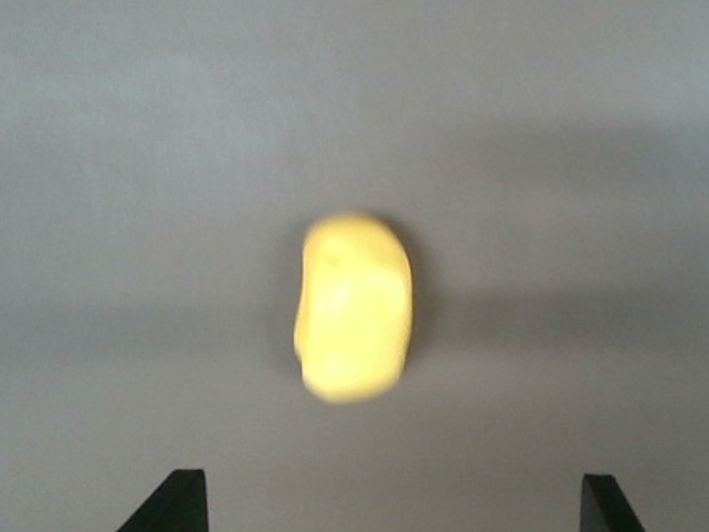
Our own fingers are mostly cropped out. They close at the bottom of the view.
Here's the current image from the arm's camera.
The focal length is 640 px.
Question: need to line up on the oblong yellow potato, how much each way
Measure in centimeters. Format: JSON Use signs: + is left and down.
Answer: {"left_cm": 2.6, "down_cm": -3.7}

Question: what depth is the oblong yellow potato at
Measure in centimeters. Format: JSON
Answer: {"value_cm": 29.0}

